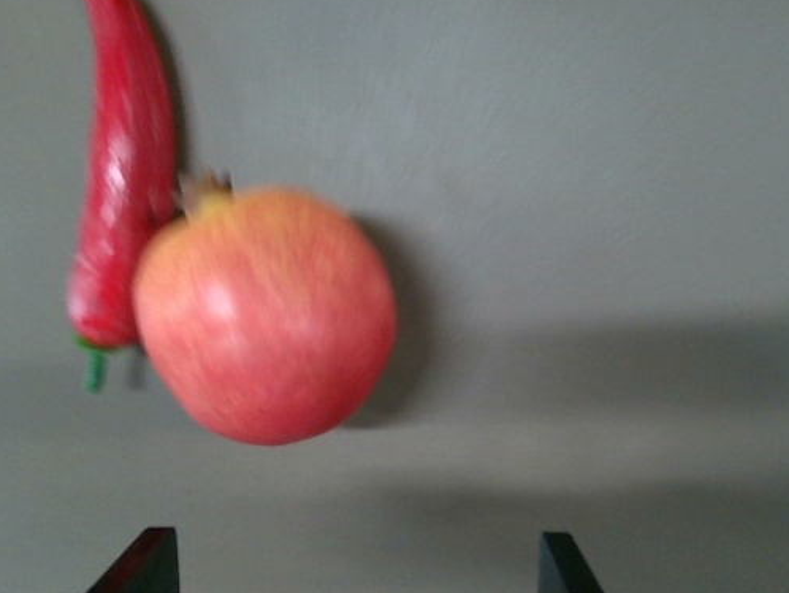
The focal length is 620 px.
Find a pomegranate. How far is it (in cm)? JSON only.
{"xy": [265, 295], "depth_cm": 15.8}
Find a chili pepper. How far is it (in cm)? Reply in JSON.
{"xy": [132, 153], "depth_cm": 21.5}
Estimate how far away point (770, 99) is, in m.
0.186
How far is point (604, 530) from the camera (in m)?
0.214
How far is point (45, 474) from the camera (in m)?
0.272
